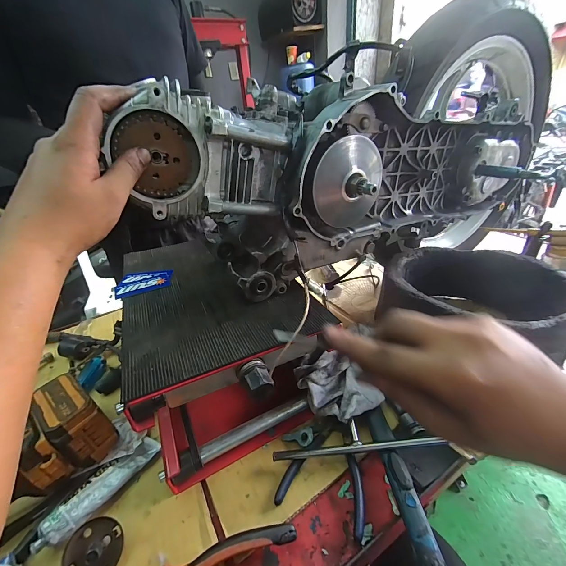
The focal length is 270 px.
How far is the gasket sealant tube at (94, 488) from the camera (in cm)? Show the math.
Opposite edges: (29, 552), (153, 439)
Physical span ≈ 18.9 cm
Span in pixels = √((153 − 29)² + (552 − 439)²) = 168 px
Distance from the camera = focal length × physical span / span in pixels = 270 × 18.9 / 168 = 30.4 cm
